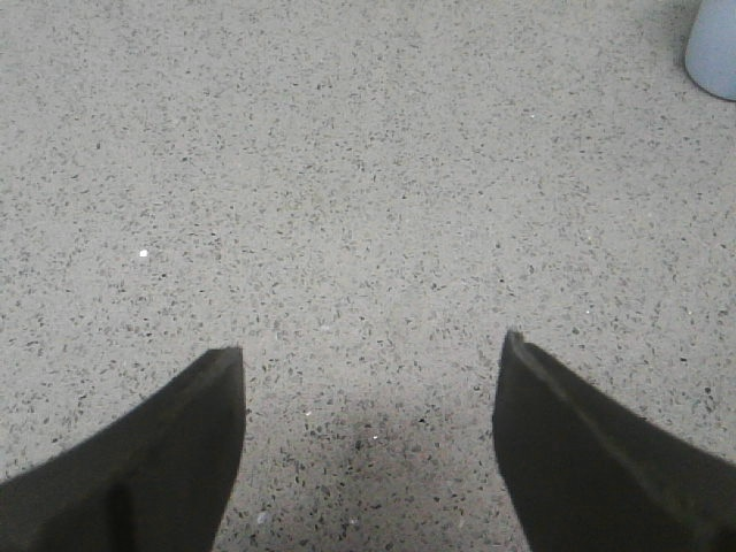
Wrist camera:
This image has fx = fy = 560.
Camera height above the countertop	24.9 centimetres.
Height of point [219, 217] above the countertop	0.0 centimetres.
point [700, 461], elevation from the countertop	17.3 centimetres.
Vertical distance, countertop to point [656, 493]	17.7 centimetres.
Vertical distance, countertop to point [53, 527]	18.2 centimetres.
